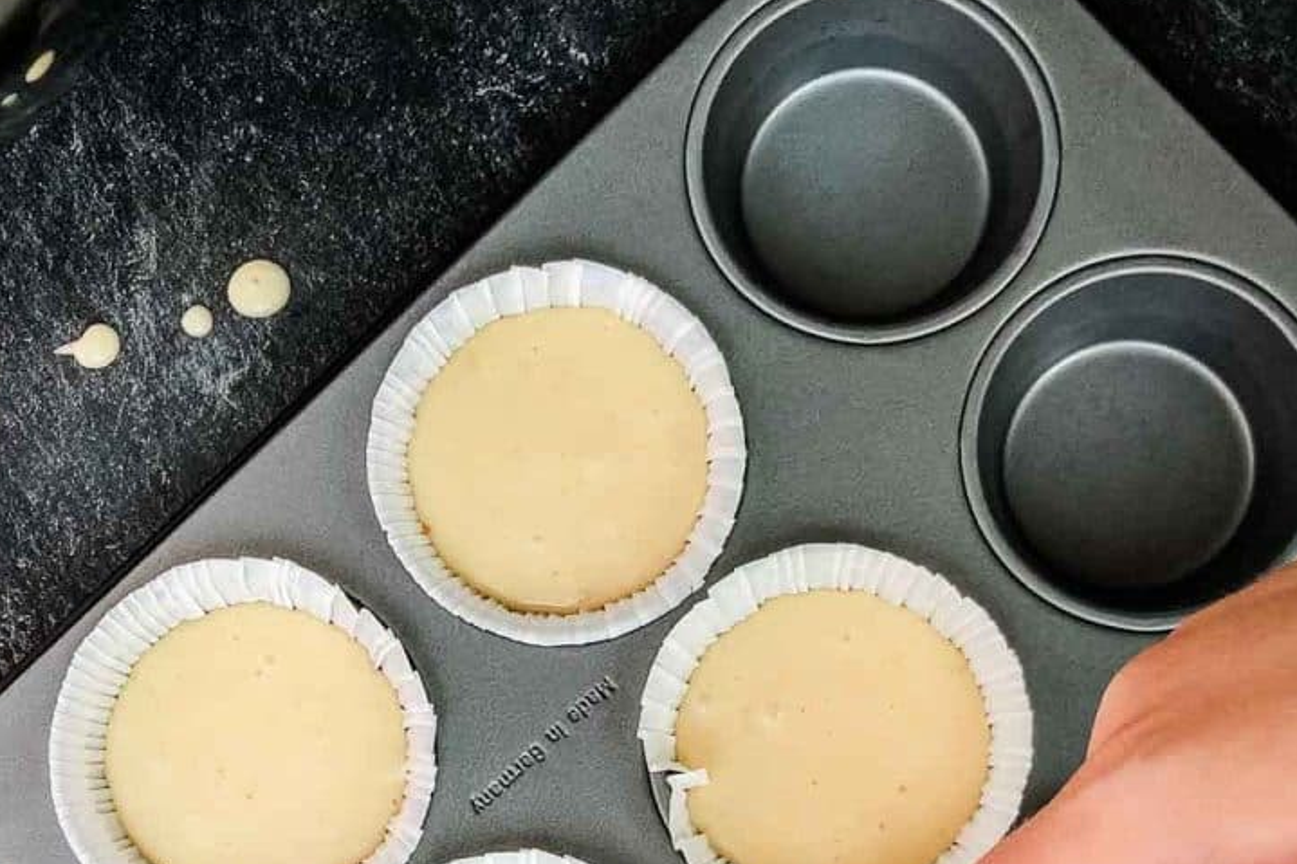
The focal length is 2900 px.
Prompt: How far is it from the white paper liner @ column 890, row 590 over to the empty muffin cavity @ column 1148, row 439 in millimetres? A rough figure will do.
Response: 63

